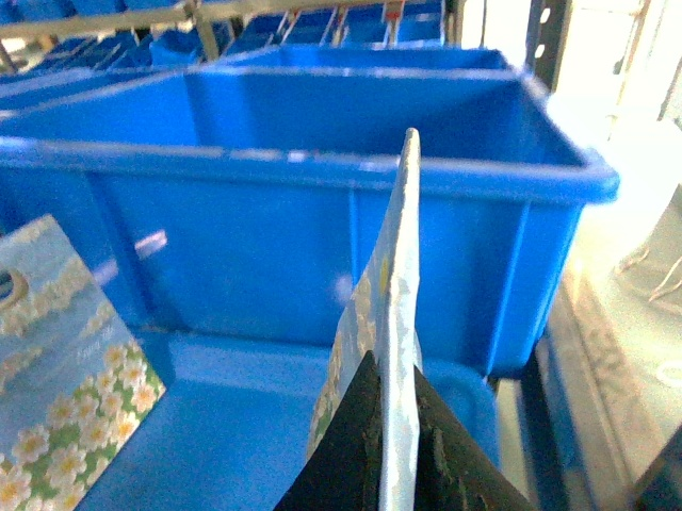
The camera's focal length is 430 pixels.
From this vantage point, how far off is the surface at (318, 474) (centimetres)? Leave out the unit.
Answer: 6.3
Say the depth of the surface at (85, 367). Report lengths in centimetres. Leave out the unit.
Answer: 26.0
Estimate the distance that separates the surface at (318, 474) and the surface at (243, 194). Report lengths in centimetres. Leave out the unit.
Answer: 22.4
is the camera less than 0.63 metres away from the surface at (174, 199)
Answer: Yes.
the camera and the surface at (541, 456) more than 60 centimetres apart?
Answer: No.
